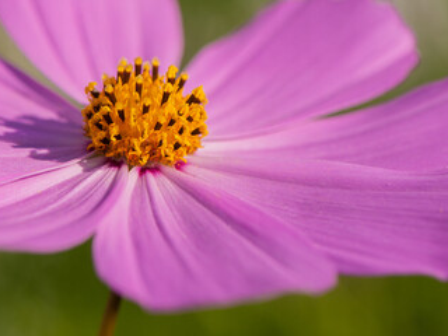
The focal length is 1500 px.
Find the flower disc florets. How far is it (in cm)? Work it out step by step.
Position in the image: (144, 115)
Endpoints: (83, 109), (205, 121)
Size in pixels = √((205 − 83)² + (121 − 109)²) = 123 px
Physical size ≈ 1.2 cm
Depth = focal length × physical size / size in pixels = 1500 × 1.2 / 123 = 14.6 cm
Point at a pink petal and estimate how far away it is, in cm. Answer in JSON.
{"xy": [417, 130], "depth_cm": 14.8}
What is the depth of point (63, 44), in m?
0.16
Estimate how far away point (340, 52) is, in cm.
16.2
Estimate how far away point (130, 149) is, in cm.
14.2
